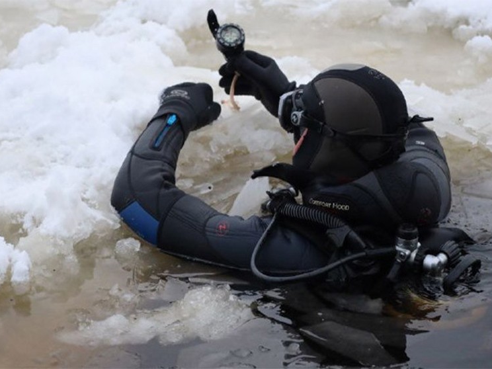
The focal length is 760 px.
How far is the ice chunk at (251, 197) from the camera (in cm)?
350.2
